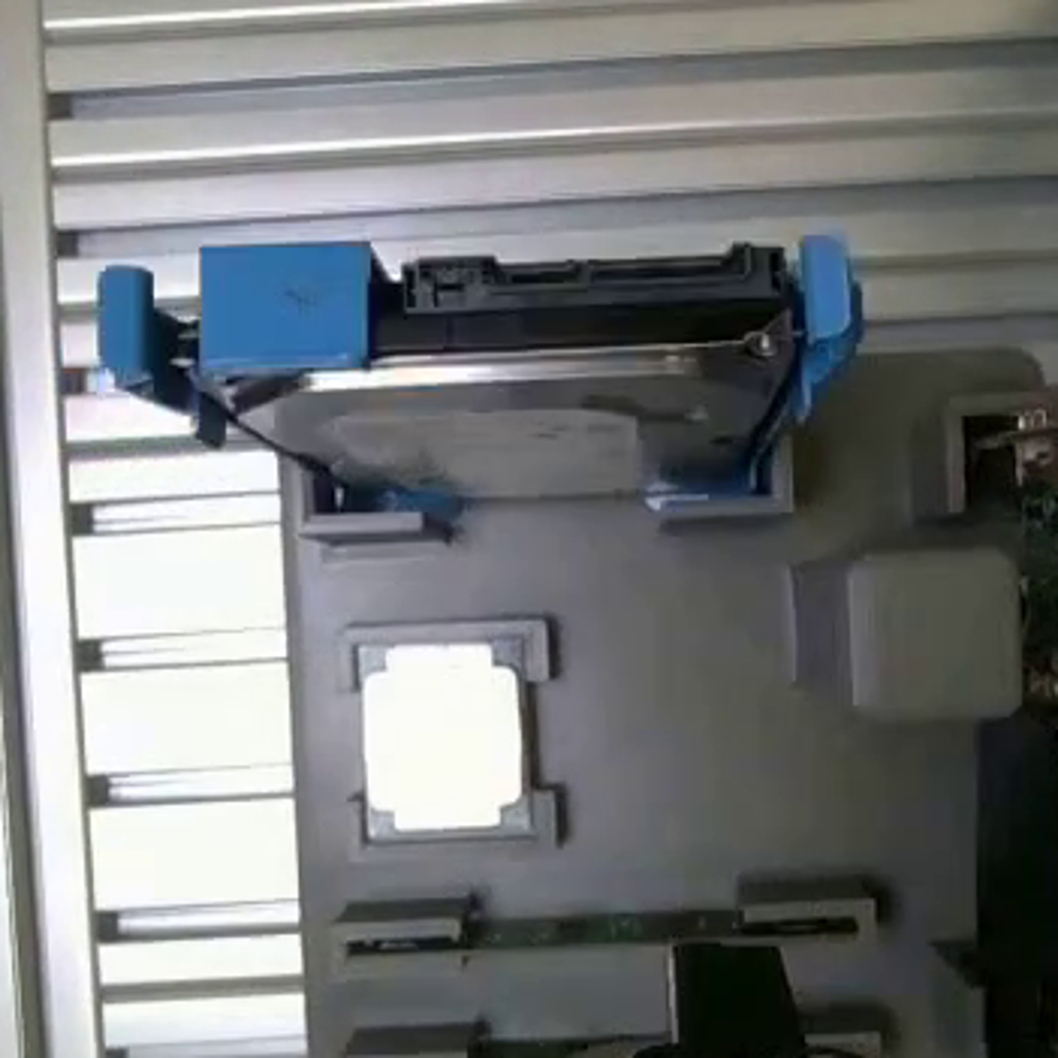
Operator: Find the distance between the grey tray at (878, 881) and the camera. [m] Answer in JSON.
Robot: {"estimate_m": 0.334}
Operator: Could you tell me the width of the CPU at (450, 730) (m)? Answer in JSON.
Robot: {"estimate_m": 0.046}
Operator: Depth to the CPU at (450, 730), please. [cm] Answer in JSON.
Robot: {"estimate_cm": 32.2}
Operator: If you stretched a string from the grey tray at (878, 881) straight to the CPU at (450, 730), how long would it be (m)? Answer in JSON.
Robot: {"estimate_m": 0.127}
